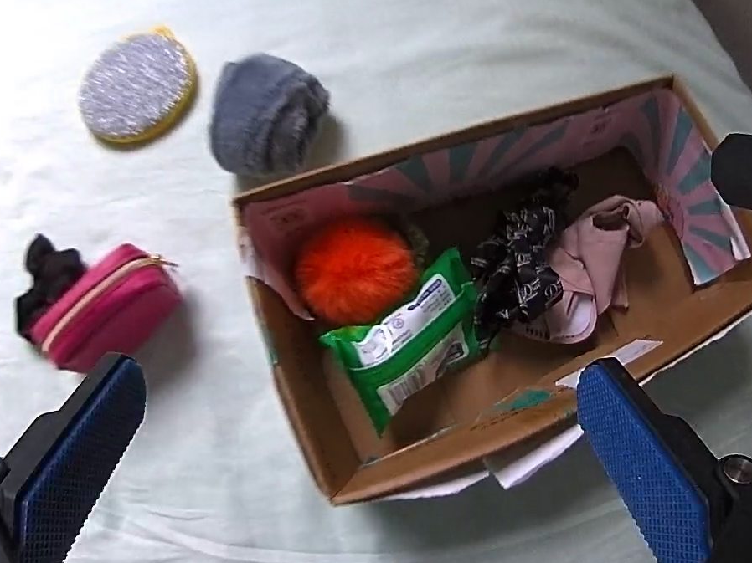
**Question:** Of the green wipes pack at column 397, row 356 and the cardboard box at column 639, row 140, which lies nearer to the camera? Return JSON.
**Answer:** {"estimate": "green wipes pack"}

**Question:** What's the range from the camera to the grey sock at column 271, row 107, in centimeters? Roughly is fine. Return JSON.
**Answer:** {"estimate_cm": 34}

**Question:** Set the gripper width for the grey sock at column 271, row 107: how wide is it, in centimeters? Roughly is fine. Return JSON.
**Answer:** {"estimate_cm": 8}

